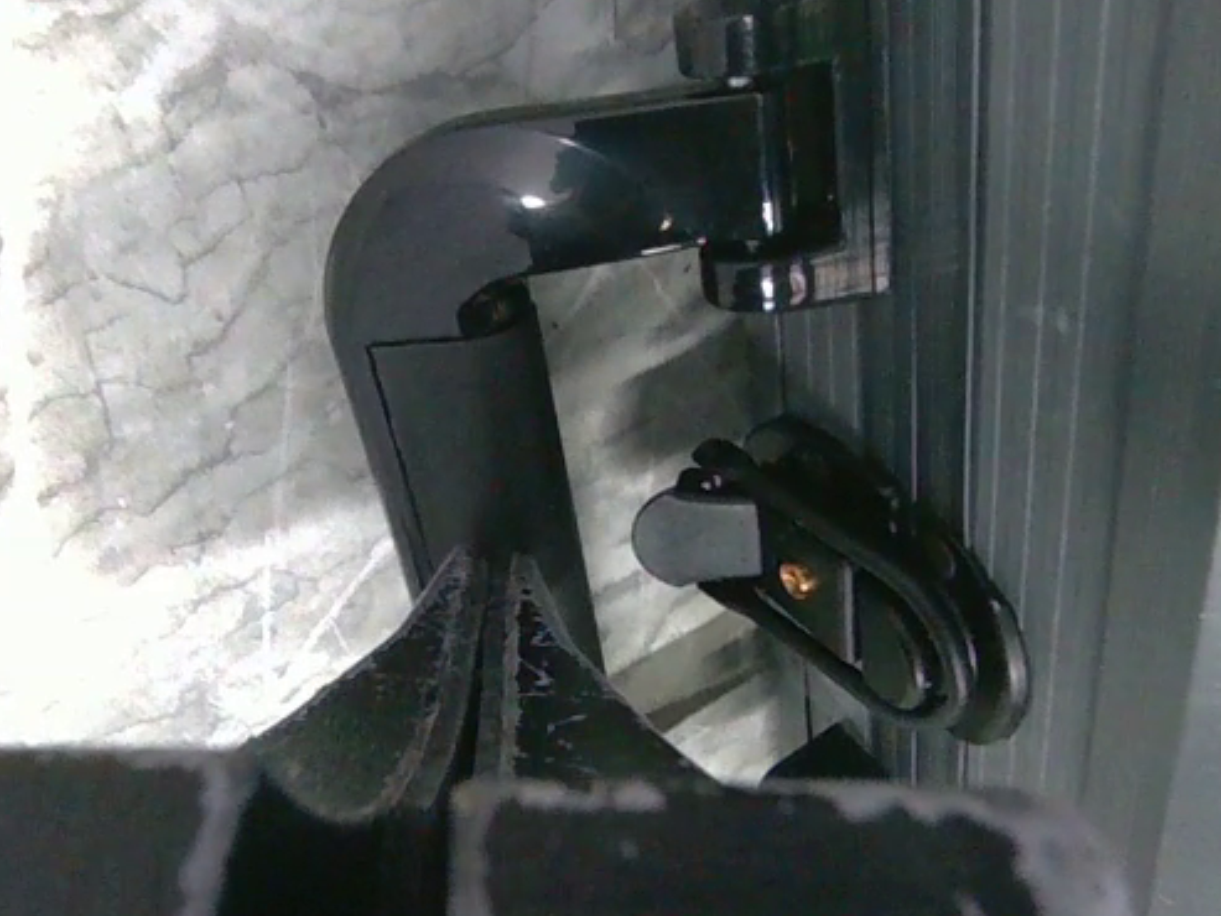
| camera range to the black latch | 15 cm |
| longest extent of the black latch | 5 cm |
